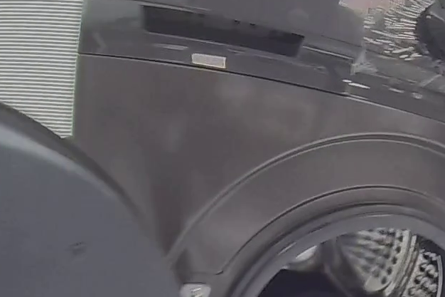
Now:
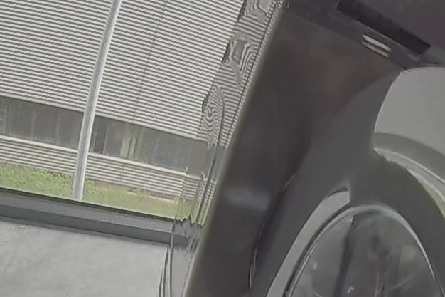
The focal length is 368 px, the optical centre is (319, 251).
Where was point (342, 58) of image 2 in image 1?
[178, 103]
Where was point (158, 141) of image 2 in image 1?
hidden
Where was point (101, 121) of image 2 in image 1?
hidden
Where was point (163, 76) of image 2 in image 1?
hidden
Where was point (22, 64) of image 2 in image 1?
out of view
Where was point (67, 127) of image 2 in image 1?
hidden
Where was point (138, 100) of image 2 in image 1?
hidden
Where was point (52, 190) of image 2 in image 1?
out of view
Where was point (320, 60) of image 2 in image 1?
[148, 115]
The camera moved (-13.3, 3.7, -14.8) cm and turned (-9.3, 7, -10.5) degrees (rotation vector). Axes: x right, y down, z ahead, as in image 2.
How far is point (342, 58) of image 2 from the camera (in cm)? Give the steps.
Same point in image 1: (178, 103)
Lens distortion: too large to triangulate
Depth ≈ 36.6 cm
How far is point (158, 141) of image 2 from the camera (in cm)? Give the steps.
Same point in image 1: hidden, so can't triangulate
Depth ≈ 105.0 cm
